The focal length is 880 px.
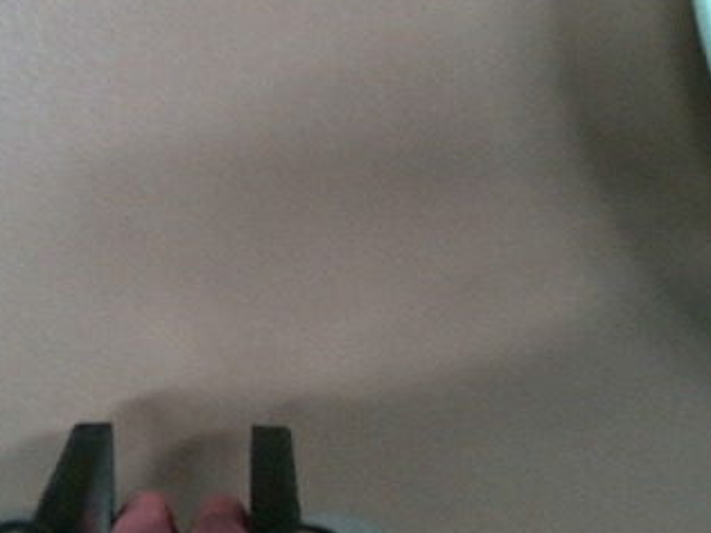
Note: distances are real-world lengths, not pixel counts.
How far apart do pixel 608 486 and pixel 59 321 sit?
4.55 inches

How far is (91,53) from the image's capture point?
0.161 m

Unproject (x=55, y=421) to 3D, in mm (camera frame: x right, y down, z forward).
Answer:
(-60, 31, 173)

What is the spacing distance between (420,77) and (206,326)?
65 mm

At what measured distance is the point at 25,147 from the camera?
0.534ft

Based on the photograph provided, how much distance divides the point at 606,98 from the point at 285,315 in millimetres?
76

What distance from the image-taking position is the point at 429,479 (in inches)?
7.32

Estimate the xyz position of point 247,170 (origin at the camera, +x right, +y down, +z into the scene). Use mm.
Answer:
(-21, -19, 169)

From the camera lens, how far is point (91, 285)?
169 millimetres

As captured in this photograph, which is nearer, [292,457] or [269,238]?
[292,457]

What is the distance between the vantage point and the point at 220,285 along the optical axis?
17.3 centimetres

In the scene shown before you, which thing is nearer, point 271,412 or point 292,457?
point 292,457

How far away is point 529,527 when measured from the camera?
7.50 inches

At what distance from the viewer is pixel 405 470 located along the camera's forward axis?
0.185m

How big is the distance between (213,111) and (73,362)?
57mm

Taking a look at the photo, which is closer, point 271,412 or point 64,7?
point 64,7

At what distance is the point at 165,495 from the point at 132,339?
0.033 metres

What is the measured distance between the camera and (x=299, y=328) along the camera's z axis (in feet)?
0.579

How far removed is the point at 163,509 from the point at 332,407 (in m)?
0.038

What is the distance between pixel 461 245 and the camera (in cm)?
17.8

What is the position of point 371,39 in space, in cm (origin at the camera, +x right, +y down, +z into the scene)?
(0.3, -4.4, 16.8)
